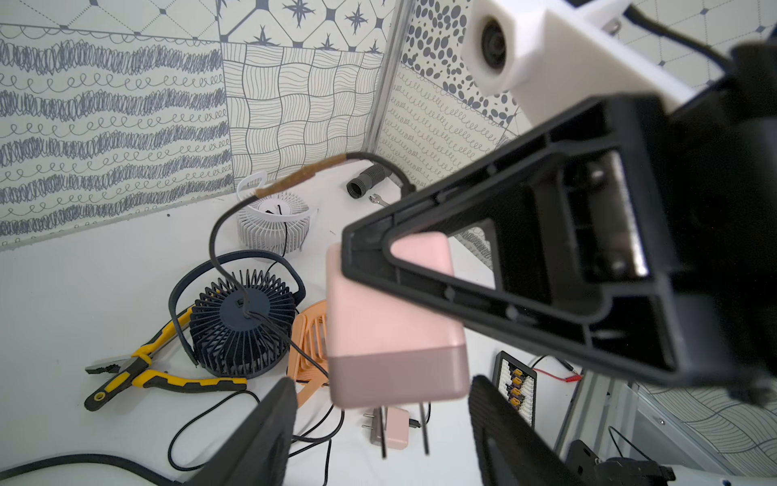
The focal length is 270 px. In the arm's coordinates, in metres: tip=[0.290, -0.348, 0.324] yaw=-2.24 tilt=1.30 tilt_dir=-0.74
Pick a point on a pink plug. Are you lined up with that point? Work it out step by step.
Pink plug: pixel (391, 329)
Spot straight below the gripper: (383, 391)
Offset right in the image ~ -0.006 m (measured in the arm's xy plane; from this camera angle, the point appears right of the landing spot)
Offset up in the image ~ 0.006 m
Image right, in the arm's axes = (cos(yaw), sin(yaw)) = (cos(-2.24), sin(-2.24)) = (-0.620, -0.784)
Image up, in the arm's axes = (-sin(yaw), cos(yaw)) = (0.784, -0.620)
Move = offset right * image right + offset up * image up = -0.006 * (-0.620, -0.784) + 0.006 * (0.784, -0.620) = (0.008, 0.001) m
Goal = tip + move = (0.290, -0.348) + (0.008, 0.001) = (0.298, -0.347) m
Distance to move = sqrt(0.008**2 + 0.001**2) = 0.008 m
Lined up (within 0.02 m)? 0.008 < 0.02, so yes
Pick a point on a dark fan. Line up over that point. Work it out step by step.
Dark fan: pixel (242, 319)
Spot straight below the gripper: (383, 391)
Offset right in the image ~ -0.124 m
Offset up in the image ~ 0.153 m
Image right, in the arm's axes = (cos(yaw), sin(yaw)) = (cos(-2.24), sin(-2.24)) = (-0.620, -0.784)
Image up, in the arm's axes = (-sin(yaw), cos(yaw)) = (0.784, -0.620)
Move = offset right * image right + offset up * image up = -0.124 * (-0.620, -0.784) + 0.153 * (0.784, -0.620) = (0.197, 0.002) m
Goal = tip + move = (0.290, -0.348) + (0.197, 0.002) = (0.487, -0.346) m
Distance to move = sqrt(0.197**2 + 0.002**2) = 0.197 m
Already lined up (within 0.02 m)? 0.197 >= 0.02, so no
